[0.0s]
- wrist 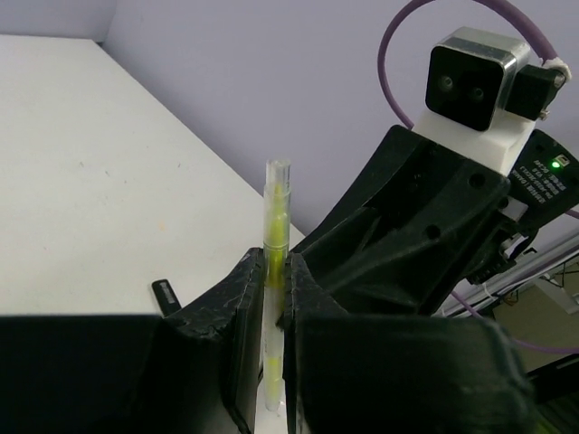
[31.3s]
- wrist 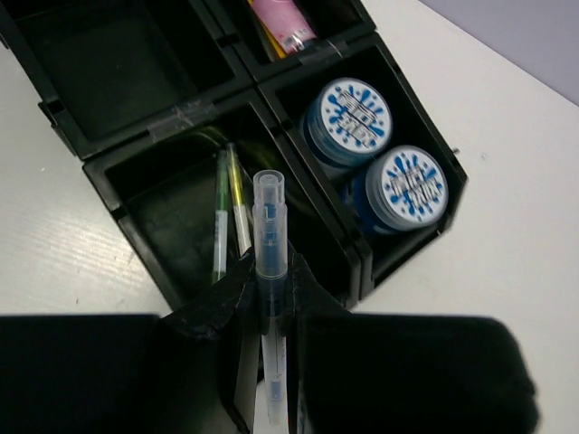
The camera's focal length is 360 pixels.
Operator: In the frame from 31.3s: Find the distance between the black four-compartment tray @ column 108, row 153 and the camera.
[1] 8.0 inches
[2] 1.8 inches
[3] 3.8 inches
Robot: [1]
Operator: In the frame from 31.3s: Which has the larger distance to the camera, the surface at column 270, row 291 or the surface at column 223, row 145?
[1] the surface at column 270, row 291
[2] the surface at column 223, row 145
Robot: [2]
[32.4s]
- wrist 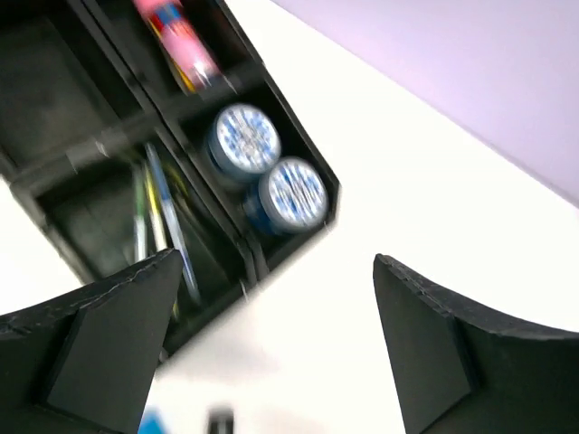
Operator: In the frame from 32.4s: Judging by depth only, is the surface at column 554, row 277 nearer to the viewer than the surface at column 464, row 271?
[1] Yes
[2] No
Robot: [2]
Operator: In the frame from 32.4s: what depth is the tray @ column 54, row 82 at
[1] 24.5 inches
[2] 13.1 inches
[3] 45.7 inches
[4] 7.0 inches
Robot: [2]
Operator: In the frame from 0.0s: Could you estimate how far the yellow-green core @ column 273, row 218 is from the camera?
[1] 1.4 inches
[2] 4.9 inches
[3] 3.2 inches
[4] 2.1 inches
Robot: [2]
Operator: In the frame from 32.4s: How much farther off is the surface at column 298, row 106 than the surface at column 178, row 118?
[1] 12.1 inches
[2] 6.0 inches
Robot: [2]
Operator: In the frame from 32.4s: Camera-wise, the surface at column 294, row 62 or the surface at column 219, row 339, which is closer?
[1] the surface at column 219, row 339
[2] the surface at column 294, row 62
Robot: [1]
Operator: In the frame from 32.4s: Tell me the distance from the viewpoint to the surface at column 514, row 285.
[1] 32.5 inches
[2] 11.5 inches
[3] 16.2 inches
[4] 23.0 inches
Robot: [4]
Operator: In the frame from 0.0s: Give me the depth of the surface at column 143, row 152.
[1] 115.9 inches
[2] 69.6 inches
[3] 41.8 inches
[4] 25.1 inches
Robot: [4]
